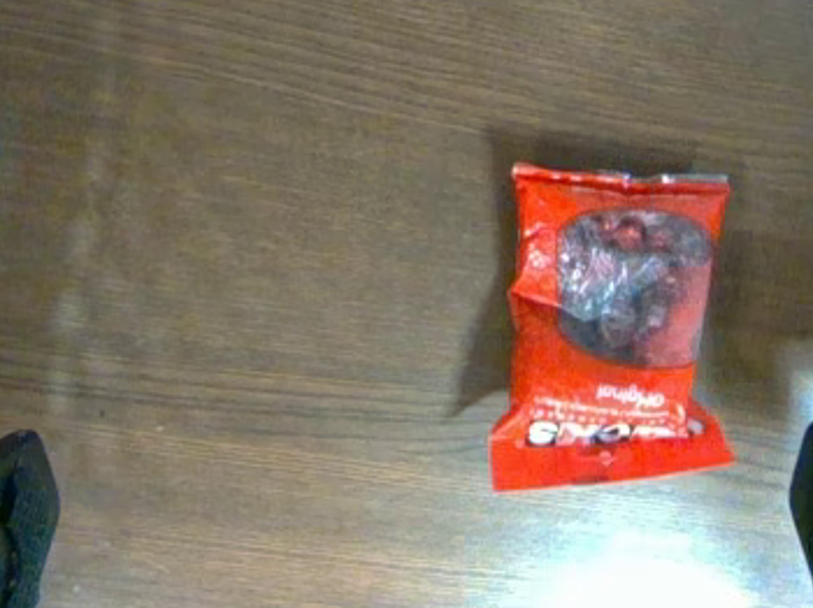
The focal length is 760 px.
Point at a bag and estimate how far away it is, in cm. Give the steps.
Position in the image: (605, 423)
Edges: (612, 175), (612, 479)
Size in the image = 479 - 175 = 304 px
Actual size ≈ 15.0 cm
Depth = focal length · actual size / size in the image = 760 · 15.0 / 304 = 37.5 cm
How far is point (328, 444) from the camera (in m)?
0.390
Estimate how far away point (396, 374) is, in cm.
39.2
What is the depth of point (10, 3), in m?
0.367
